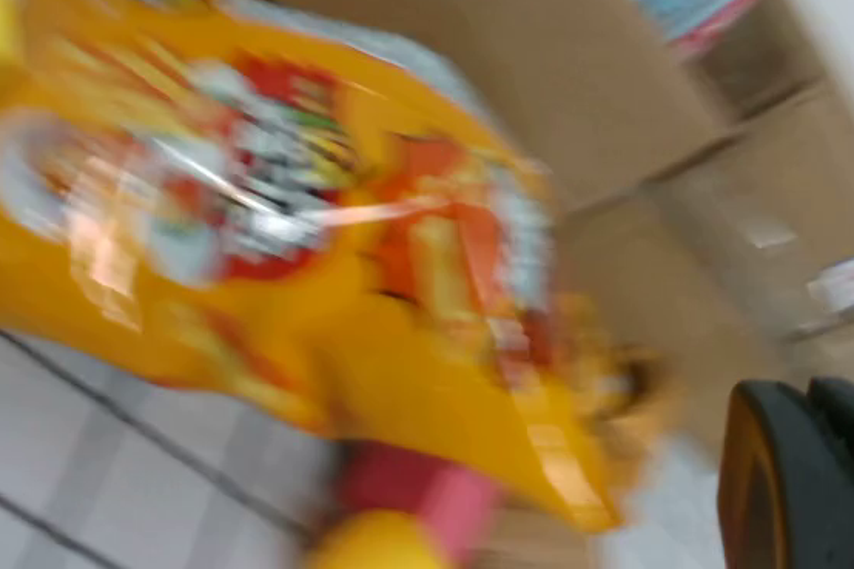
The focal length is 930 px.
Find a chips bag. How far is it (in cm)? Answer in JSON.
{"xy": [216, 199], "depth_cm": 26.0}
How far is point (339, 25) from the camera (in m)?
0.316
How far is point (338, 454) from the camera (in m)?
0.352
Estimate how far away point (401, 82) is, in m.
0.303
